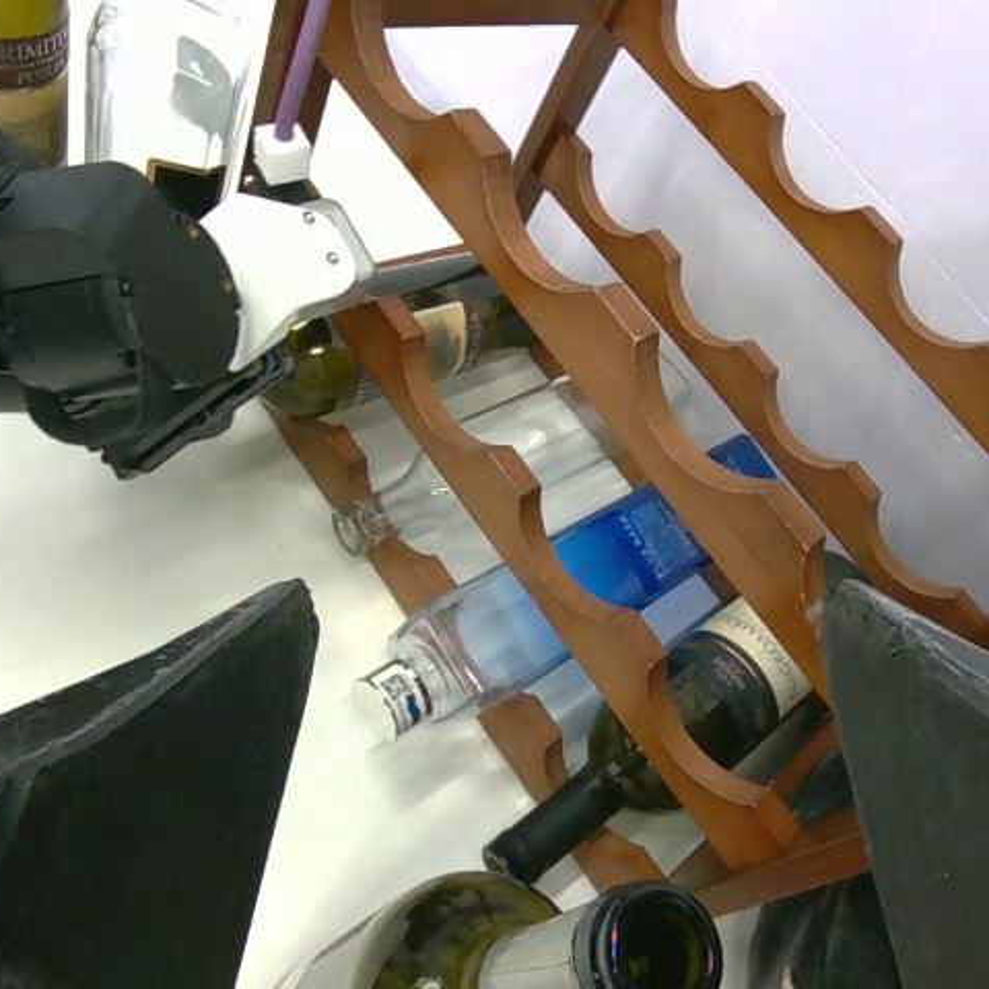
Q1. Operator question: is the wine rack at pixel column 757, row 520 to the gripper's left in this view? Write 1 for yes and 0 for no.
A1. 0

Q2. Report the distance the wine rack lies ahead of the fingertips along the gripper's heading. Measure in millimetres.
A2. About 110 millimetres along the axis.

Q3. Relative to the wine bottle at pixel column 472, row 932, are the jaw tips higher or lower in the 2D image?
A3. In the 2D image, the jaw tips appear higher than the wine bottle at pixel column 472, row 932.

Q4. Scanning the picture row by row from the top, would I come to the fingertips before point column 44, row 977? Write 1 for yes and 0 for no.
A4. 1.

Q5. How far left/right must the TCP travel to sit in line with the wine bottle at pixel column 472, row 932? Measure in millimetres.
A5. It's 27 millimetres left.

